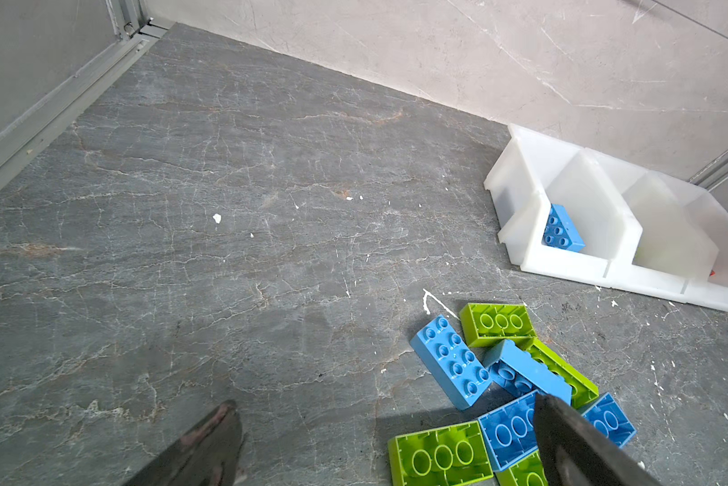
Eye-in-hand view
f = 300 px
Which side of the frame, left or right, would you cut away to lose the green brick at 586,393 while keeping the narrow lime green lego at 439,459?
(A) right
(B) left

A

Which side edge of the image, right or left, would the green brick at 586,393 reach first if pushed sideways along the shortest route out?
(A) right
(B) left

A

